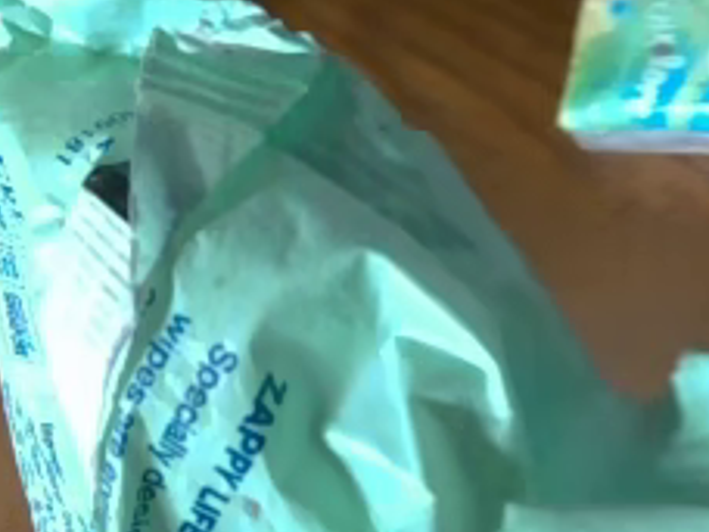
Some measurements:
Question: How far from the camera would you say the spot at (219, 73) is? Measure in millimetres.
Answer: 95 mm

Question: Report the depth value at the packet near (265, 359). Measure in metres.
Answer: 0.08 m

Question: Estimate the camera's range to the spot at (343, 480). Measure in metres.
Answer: 0.07 m

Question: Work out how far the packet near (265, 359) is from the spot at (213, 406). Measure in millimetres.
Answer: 5 mm

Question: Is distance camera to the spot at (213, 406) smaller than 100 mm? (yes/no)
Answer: yes

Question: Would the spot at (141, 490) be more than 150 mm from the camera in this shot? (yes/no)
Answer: no

